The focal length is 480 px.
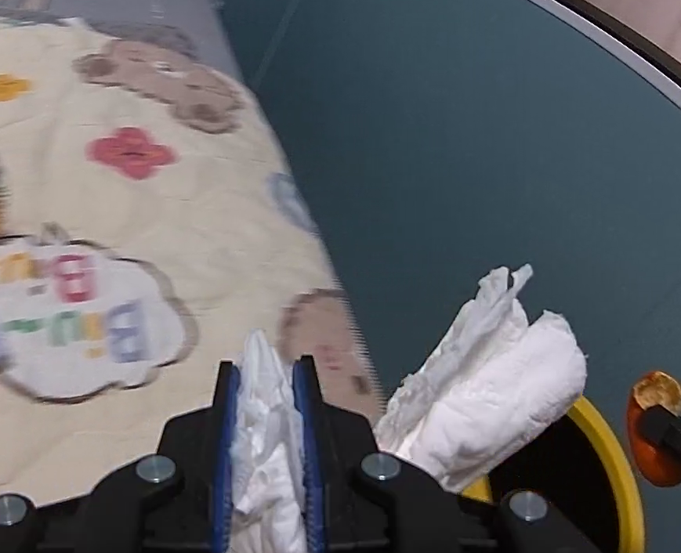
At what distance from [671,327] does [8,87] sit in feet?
2.709

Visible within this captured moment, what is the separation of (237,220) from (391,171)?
0.627 metres

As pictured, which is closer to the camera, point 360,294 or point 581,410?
point 581,410

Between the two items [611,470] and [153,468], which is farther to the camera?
[611,470]

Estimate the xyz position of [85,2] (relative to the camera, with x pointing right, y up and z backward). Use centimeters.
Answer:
(-48.8, 54.9, -74.5)

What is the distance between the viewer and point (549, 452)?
0.499 m

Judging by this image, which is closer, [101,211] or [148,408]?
[148,408]

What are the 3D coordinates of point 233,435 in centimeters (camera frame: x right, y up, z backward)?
(-2.0, -3.2, -9.0)

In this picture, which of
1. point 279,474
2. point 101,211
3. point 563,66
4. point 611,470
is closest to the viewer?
point 279,474

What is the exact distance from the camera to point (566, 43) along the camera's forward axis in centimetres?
64.4

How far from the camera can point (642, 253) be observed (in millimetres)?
544

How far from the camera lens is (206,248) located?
0.400 metres

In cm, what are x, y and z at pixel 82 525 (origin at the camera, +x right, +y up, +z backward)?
(-3.6, -3.8, -5.7)

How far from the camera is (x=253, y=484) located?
0.279 ft

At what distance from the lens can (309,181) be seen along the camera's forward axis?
130.1 cm

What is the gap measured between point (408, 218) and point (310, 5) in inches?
36.08

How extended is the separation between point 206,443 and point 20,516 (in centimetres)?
3.7

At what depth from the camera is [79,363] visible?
0.281 meters

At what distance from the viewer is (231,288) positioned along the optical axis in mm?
383

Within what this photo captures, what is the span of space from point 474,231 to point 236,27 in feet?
3.982

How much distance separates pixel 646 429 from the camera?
0.705 ft

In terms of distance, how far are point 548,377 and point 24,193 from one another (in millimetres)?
405

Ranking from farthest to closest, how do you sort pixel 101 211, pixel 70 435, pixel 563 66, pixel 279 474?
pixel 563 66 > pixel 101 211 > pixel 70 435 > pixel 279 474
